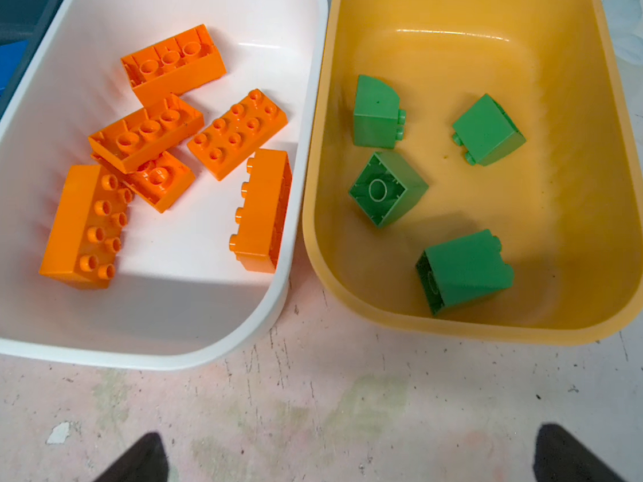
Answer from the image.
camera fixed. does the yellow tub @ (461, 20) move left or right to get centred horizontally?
Left.
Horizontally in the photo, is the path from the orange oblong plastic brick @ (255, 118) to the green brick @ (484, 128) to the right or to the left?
Right.
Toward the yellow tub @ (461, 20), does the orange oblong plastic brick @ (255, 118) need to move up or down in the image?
Up.
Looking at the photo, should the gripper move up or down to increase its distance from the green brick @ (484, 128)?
Down.
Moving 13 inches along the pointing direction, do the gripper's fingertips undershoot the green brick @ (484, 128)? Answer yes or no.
No.
